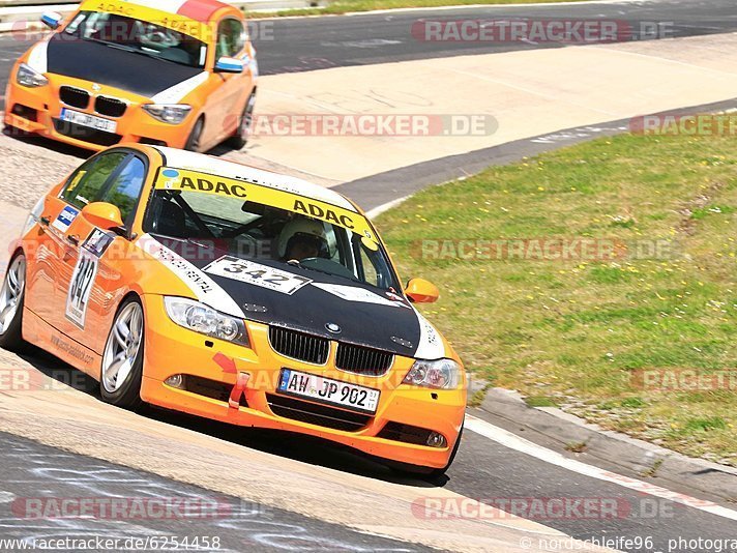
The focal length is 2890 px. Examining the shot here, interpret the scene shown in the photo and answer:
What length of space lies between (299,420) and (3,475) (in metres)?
3.98

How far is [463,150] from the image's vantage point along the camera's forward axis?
41.5 metres

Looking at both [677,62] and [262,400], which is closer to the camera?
[262,400]

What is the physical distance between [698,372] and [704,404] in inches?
50.5

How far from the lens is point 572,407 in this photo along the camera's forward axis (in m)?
20.3

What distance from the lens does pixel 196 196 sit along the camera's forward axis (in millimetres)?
18089

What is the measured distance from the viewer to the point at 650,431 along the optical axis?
19368mm

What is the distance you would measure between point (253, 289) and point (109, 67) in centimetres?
1728

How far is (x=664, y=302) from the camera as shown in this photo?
25261 mm

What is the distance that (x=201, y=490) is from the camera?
12.4m

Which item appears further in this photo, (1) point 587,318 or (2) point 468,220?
(2) point 468,220

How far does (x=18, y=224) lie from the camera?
28033mm

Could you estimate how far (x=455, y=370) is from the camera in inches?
656

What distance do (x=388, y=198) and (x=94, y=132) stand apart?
13.0 feet

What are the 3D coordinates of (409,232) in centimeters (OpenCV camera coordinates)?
(44, -47, 3097)

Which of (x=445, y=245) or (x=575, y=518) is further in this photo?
(x=445, y=245)

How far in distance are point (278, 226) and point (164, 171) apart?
84 cm

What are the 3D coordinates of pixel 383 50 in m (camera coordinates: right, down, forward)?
(0.29, -4.36, 55.78)

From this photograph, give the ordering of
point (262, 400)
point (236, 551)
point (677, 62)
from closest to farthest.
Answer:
point (236, 551)
point (262, 400)
point (677, 62)

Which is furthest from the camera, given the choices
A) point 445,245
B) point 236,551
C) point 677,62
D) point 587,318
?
point 677,62

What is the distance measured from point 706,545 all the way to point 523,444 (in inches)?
159

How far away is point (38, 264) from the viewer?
61.9 ft

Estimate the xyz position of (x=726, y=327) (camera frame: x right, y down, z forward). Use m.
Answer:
(2.93, 0.42, 23.75)
